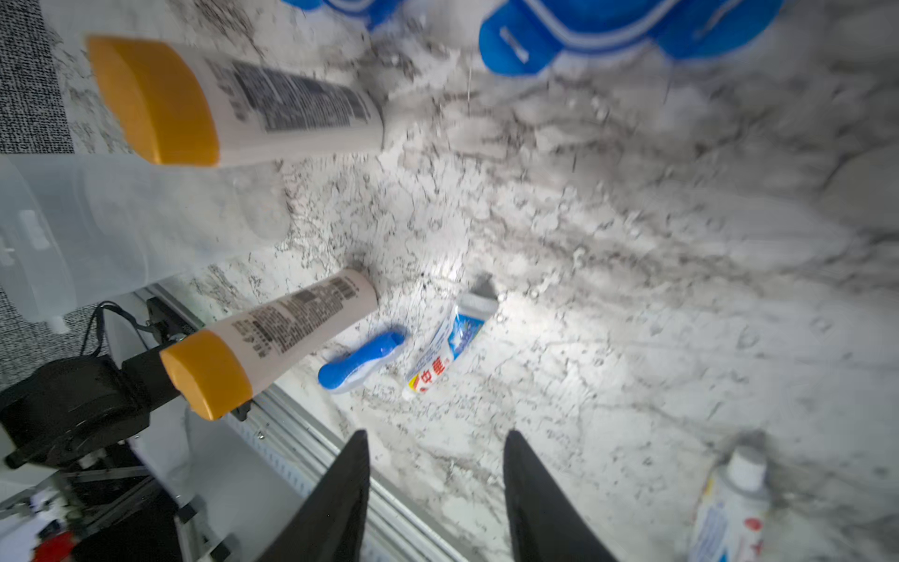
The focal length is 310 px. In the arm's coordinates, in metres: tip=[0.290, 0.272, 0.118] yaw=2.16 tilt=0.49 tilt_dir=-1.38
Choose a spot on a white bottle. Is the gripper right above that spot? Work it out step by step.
White bottle: pixel (735, 502)
Going straight down, the gripper lands at: (520, 315)
Error right in the picture ≈ 0.112 m
Error up in the picture ≈ -0.069 m
Picture right, in the arm's axes = (cos(yaw), sin(yaw)) = (cos(2.16), sin(2.16)) = (-0.556, 0.831)
Picture up, in the arm's axes = (-sin(yaw), cos(yaw)) = (-0.831, -0.556)
Move = error right × picture right + error up × picture up = 0.112 × (-0.556, 0.831) + (-0.069) × (-0.831, -0.556) = (-0.005, 0.131) m
New position = tip + move = (0.290, 0.272) + (-0.005, 0.131) = (0.285, 0.403) m
Distance to move = √((-0.005)² + 0.131²) = 0.131 m
Lined up (within 0.02 m)? 0.131 ≥ 0.02, so no
